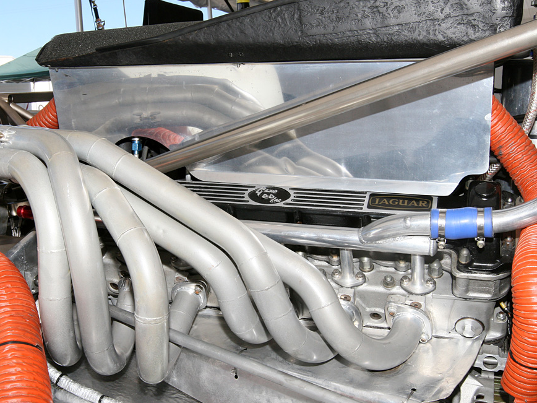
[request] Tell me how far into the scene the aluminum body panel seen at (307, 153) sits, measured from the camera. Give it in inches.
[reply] roughly 44.7 inches
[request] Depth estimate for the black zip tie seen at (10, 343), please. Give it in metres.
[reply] roughly 0.964 metres
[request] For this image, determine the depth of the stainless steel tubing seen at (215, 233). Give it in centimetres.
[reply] roughly 102.3 centimetres
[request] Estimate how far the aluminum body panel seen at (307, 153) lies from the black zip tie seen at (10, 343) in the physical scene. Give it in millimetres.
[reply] roughly 577 millimetres
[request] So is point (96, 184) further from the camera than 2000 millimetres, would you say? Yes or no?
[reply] no
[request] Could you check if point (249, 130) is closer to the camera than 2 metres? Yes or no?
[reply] yes
